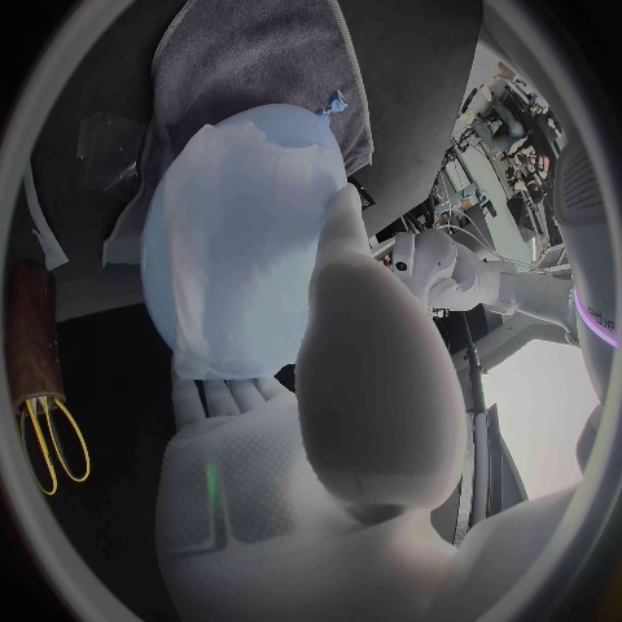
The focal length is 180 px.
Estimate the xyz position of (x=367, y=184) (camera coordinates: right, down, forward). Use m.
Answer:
(0.125, -0.207, 0.310)

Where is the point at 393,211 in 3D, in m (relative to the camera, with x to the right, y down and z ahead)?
(0.285, -0.260, 0.497)

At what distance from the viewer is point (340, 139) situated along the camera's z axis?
0.178 metres

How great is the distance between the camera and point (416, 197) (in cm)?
45.8

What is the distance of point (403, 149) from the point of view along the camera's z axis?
238 millimetres

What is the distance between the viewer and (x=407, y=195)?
16.62 inches

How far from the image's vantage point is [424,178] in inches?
14.09

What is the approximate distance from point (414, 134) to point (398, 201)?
25.5cm

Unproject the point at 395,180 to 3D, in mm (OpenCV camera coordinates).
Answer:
(208, -242, 332)

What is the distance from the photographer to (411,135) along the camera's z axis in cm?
20.7

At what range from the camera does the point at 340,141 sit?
181 mm

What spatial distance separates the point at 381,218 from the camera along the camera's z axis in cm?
51.4

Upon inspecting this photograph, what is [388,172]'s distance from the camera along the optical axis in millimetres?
295
